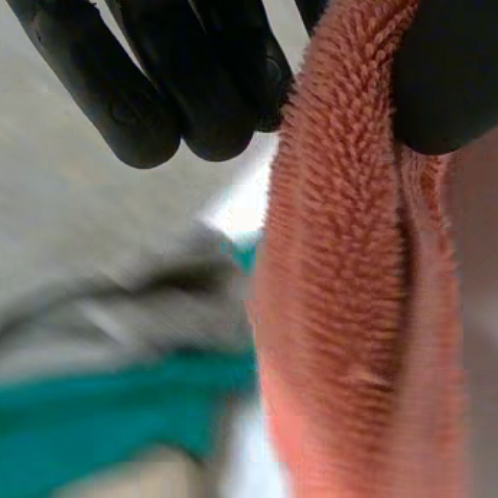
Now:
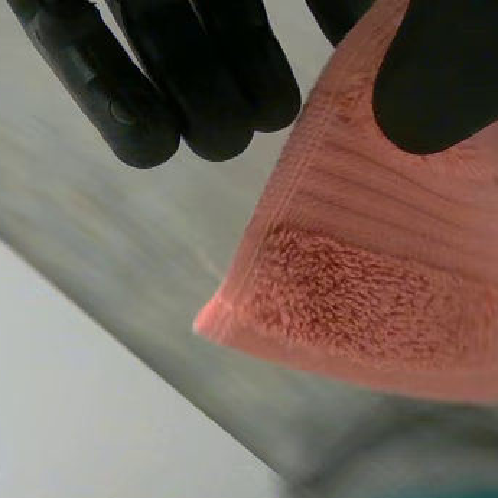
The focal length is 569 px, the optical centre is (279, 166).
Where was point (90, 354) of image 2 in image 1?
out of view
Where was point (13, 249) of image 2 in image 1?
out of view
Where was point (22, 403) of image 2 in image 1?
out of view
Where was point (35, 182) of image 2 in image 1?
out of view
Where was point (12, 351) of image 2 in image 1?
out of view
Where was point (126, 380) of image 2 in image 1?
out of view
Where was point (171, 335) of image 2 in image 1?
out of view
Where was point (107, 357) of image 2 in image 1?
out of view
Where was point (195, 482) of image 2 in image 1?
out of view
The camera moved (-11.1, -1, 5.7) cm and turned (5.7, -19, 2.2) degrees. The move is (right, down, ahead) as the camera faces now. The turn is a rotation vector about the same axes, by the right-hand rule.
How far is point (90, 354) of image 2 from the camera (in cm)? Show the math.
Same point in image 1: out of view, so can't triangulate
Estimated depth ≈ 56.7 cm
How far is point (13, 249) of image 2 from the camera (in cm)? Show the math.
Same point in image 1: out of view, so can't triangulate
Estimated depth ≈ 59.6 cm
